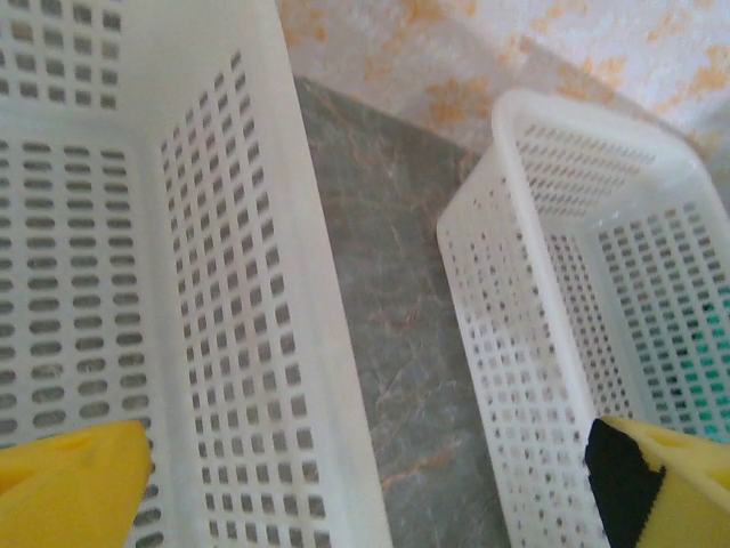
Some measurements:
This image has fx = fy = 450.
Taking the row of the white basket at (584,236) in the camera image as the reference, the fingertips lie below it.
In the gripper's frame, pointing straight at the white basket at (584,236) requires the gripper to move down.
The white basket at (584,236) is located 40 centimeters from the end effector's fingertips.
